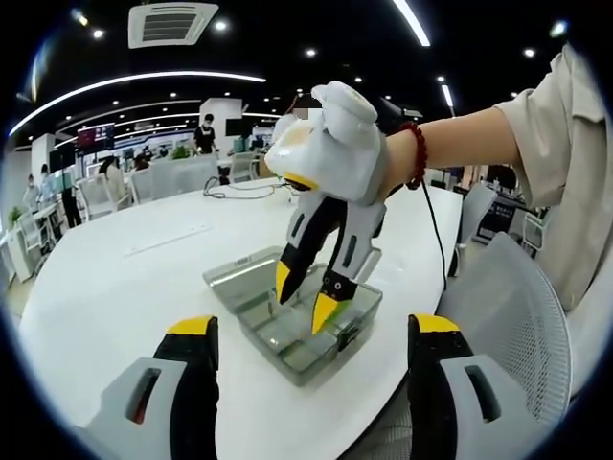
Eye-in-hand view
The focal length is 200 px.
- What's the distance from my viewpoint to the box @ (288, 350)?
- Roughly 213 mm.
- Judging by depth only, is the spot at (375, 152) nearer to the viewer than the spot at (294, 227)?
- Yep.
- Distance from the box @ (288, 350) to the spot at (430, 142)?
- Roughly 274 mm.
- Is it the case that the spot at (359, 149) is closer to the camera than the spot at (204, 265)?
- Yep.
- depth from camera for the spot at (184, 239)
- Roughly 464 mm.
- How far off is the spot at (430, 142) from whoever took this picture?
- Roughly 153 mm.
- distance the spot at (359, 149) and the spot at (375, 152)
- Roughly 15 mm.
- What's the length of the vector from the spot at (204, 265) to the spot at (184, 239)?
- Roughly 166 mm.
